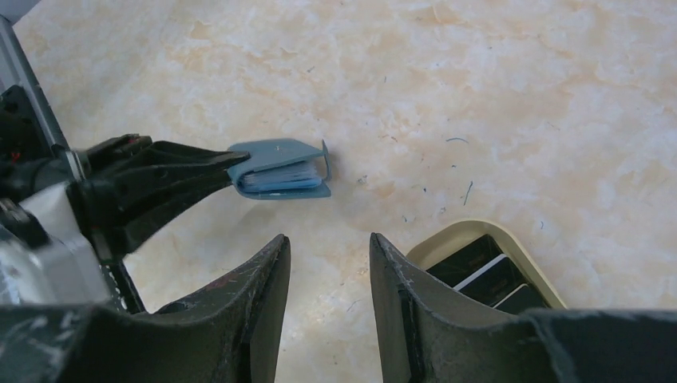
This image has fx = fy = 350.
> if the hand moves 20 mm straight ahead, does it still fall short of the black VIP credit card at x=464, y=262
yes
> What is the lateral distance, with direction, from the gripper tips to the black VIP credit card at x=464, y=262?
right by 108 mm
